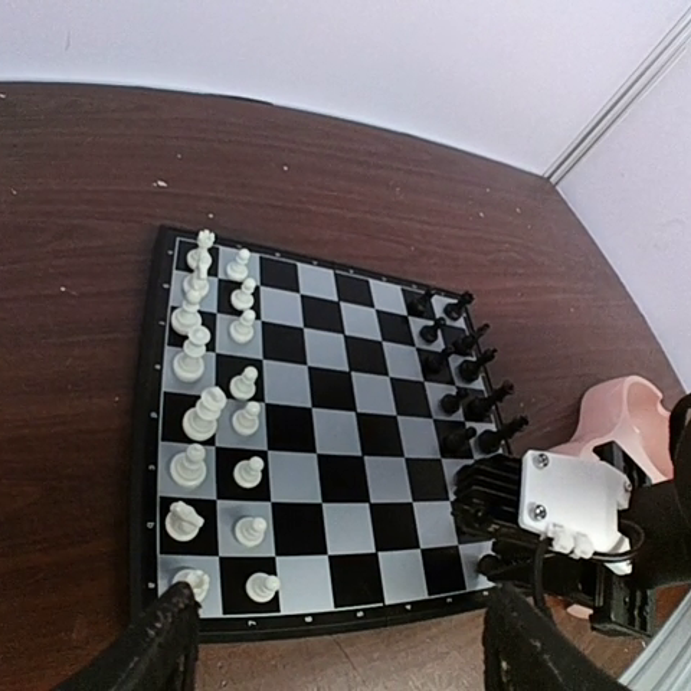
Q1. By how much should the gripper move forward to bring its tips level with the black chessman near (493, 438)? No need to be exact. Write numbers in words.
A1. Twenty-three centimetres.

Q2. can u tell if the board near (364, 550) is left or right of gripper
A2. Right.

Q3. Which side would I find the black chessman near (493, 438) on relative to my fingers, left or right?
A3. Right.

